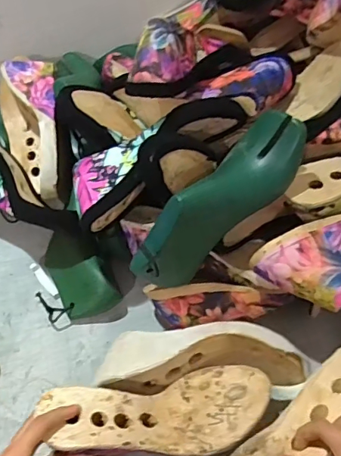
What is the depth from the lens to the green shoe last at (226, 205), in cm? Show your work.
Opposite edges: (141, 276), (304, 123)
True size parallel to the image plane ≈ 24.0 cm
Size in pixels = √((304 - 141)² + (276 - 123)²) = 224 px
Focal length ≈ 480 px
Depth = focal length · true size / size in pixels = 480 · 24.0 / 224 = 51.4 cm
